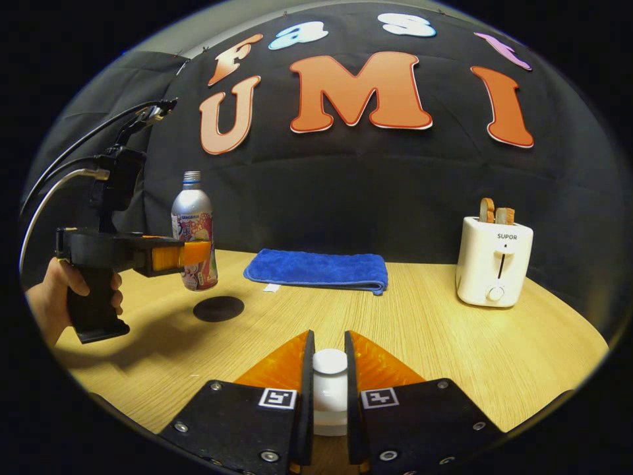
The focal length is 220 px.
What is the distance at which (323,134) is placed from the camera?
0.471 meters

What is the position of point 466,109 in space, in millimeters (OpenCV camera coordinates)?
(354, -357, 312)

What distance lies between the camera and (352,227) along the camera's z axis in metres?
0.532

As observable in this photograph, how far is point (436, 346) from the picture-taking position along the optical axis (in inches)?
7.78

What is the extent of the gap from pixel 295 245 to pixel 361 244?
0.614 ft

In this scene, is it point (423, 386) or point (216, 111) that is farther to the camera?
point (216, 111)

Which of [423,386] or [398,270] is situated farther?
[398,270]

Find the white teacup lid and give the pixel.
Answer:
(330, 384)

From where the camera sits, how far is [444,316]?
0.262 m

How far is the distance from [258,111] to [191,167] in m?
0.337

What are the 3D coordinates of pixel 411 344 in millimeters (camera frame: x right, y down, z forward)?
(118, 154, 213)

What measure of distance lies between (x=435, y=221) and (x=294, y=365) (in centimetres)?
48.3

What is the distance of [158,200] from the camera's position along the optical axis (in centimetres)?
60.2

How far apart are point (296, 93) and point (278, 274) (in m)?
0.548

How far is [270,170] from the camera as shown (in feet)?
1.809

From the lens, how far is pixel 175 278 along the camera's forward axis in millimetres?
440

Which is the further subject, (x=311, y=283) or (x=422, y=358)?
(x=311, y=283)

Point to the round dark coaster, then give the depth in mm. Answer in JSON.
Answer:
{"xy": [219, 308], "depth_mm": 318}

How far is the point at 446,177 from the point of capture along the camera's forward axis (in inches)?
15.97
